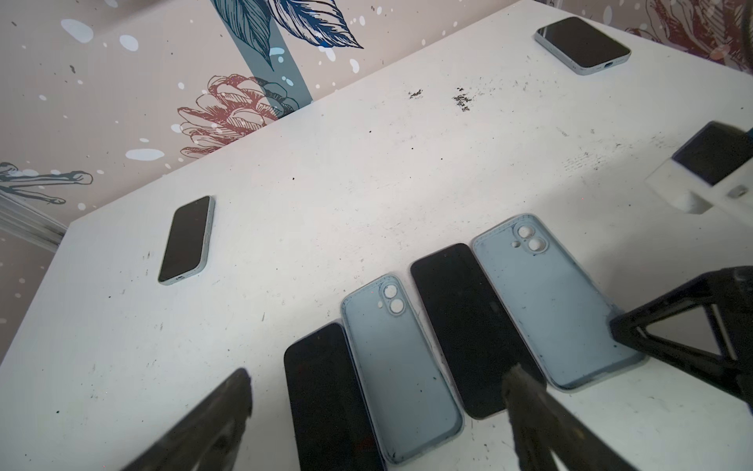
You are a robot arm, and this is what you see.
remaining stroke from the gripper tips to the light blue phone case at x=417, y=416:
7.8 centimetres
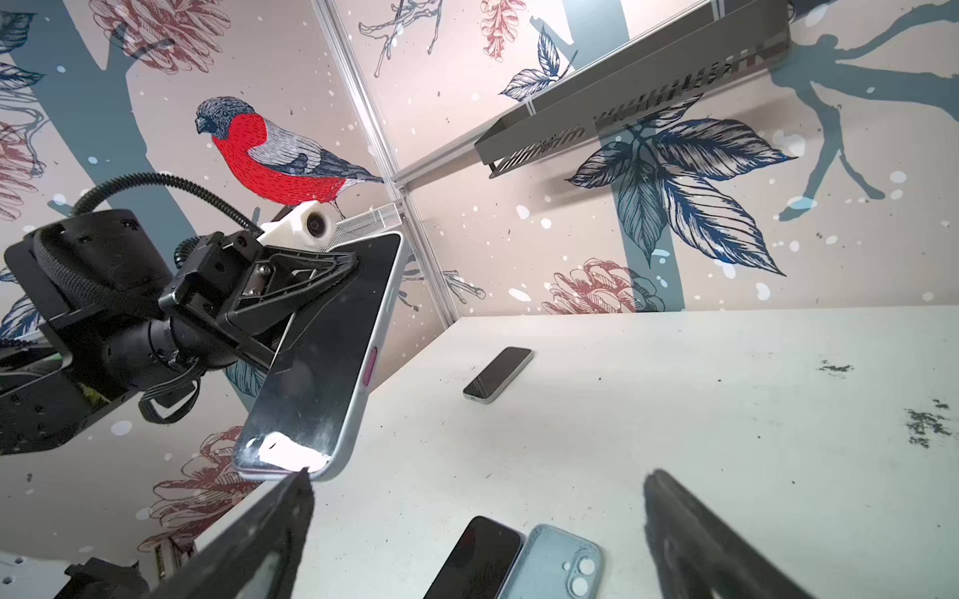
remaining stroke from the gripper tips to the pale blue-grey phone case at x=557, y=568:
11.2 centimetres
